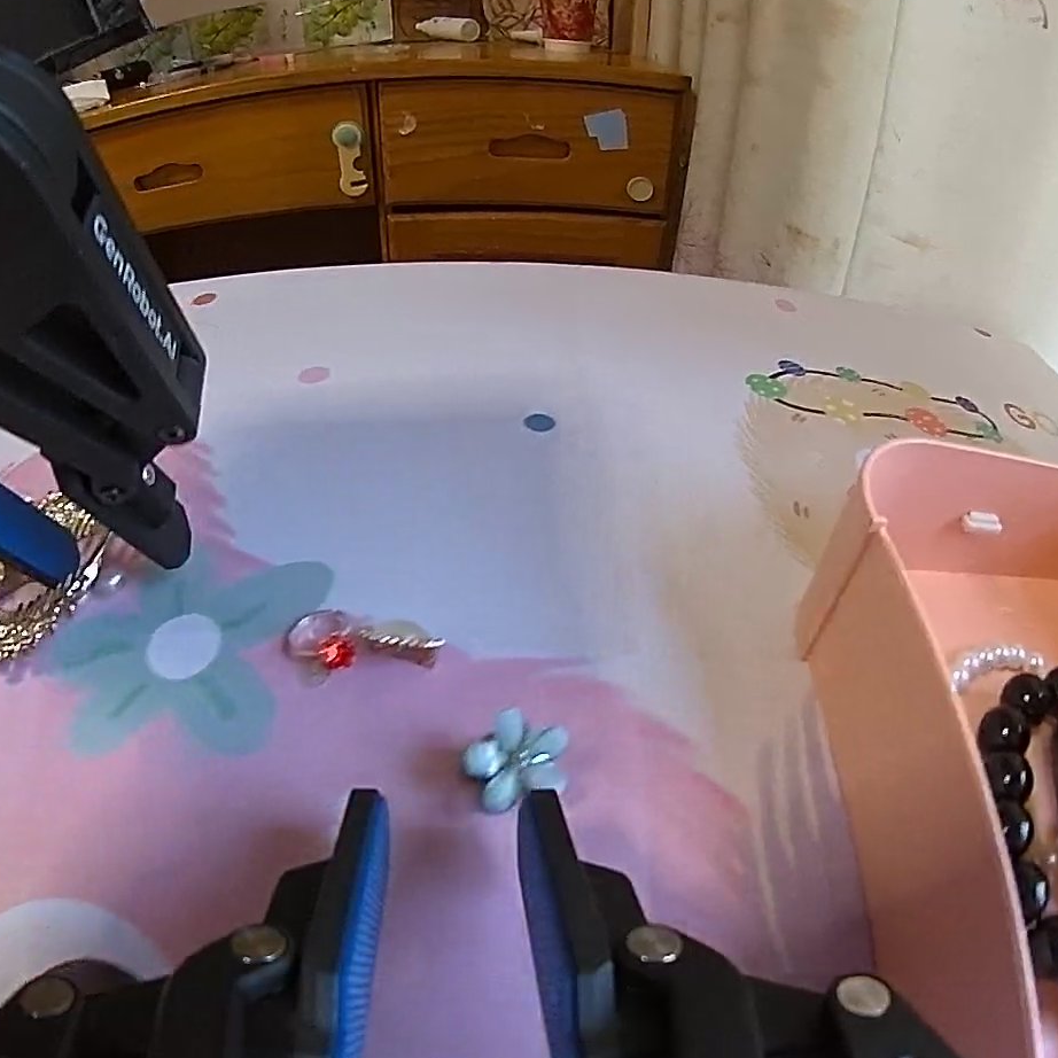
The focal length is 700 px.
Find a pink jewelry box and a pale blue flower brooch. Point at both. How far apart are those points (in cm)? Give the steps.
Pink jewelry box: at (849, 617), depth ~ 14.2 cm
Pale blue flower brooch: at (513, 754), depth ~ 14.7 cm
Gap in the image plane ~ 8.3 cm
Depth gap = 14.7 - 14.2 = 0.5 cm
Straight-line distance = sqrt(gap in the image plane**2 + depth gap**2) = sqrt(8.3**2 + 0.5**2) = 8.3 cm
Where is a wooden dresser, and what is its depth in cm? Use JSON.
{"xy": [449, 157], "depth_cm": 64.9}
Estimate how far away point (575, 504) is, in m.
0.20
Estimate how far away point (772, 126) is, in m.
0.44
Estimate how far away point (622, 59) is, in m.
0.64
